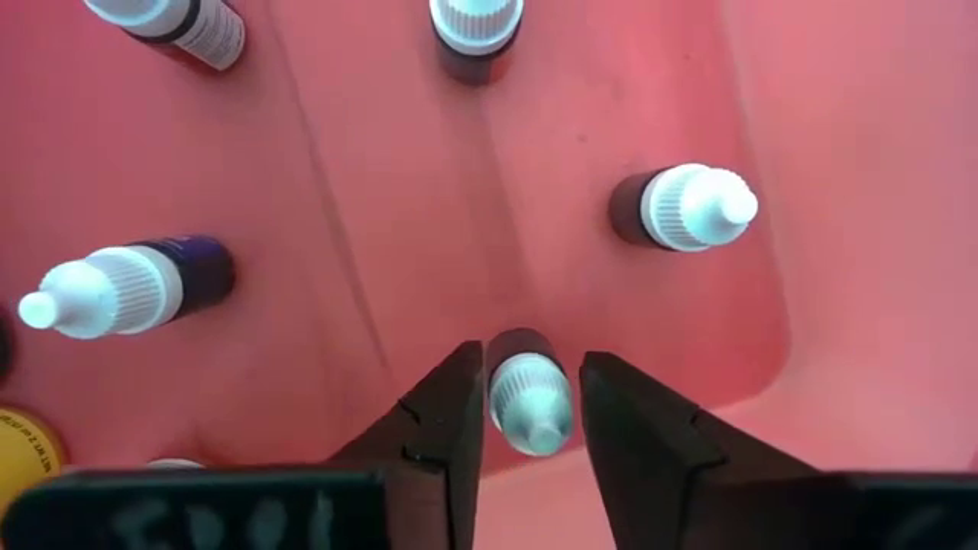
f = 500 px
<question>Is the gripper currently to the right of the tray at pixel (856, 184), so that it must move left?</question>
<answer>Nope.</answer>
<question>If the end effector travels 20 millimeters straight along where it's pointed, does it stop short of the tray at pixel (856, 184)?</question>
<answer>Yep.</answer>
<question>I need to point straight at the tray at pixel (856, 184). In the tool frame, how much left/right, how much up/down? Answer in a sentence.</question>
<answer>To center the tray at pixel (856, 184) on the tool axis, the gripper moves 8.9 centimeters to the right and 3.4 centimeters up.</answer>
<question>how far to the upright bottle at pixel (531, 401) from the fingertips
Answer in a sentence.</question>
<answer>From the end effector fingertips to the upright bottle at pixel (531, 401) it is 2.2 centimeters.</answer>
